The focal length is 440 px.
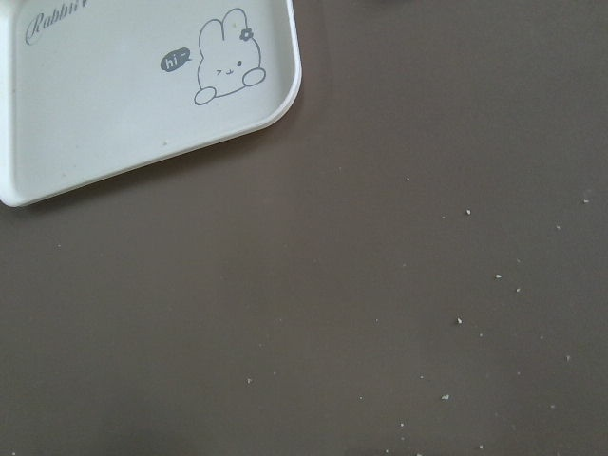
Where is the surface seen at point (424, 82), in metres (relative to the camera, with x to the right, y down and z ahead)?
(0.069, -0.084, 0.255)

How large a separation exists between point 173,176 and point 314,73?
0.128 metres

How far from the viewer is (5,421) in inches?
14.81

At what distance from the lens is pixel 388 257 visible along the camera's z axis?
253 mm

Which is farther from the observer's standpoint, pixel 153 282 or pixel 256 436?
pixel 153 282

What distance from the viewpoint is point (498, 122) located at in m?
0.236

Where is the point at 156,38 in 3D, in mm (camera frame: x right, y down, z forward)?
(-117, -148, 346)

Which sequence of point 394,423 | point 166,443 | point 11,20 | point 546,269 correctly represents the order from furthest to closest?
point 11,20 > point 166,443 > point 394,423 > point 546,269

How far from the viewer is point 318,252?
0.271m

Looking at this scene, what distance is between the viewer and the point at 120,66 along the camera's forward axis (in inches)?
14.14

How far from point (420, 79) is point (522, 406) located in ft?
0.602

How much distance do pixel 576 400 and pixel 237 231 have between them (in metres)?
0.211

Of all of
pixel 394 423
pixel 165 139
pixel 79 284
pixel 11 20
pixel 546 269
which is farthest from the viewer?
pixel 11 20

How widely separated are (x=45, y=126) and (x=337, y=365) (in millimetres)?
331

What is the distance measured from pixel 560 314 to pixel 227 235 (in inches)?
7.93

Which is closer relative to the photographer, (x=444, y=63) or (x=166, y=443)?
(x=444, y=63)

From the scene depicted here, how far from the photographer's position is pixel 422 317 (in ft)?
0.792

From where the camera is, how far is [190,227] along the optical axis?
0.315 m

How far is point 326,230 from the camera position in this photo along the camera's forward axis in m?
0.270

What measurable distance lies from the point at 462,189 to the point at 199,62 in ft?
0.691

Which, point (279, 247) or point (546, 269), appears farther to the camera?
point (279, 247)

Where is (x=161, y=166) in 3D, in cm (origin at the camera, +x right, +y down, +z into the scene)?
(-10.9, -4.5, 33.2)

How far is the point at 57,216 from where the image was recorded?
0.375 metres
